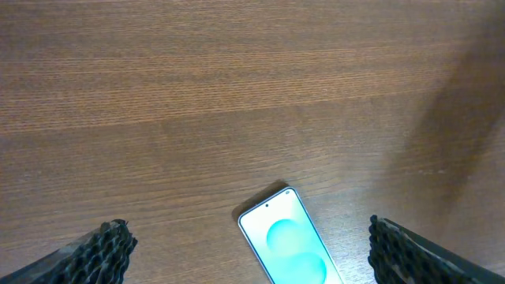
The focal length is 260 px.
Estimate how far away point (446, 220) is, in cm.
33.0
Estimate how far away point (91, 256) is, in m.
0.076
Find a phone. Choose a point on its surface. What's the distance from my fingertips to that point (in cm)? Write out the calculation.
Where the fingertips would meet: pixel (250, 233), depth ≈ 9.5 cm
Phone: pixel (276, 225), depth ≈ 27.1 cm
Ahead = object depth − fingertip depth = 27.1 − 9.5 = 17.6 cm
Right of the fingertips ≈ 2.6 cm
Down from the fingertips ≈ 5.4 cm
Distance = √(ahead² + right² + down²) = √(17.6² + 2.6² + 5.4²) = 18.6 cm
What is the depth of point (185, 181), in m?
0.260
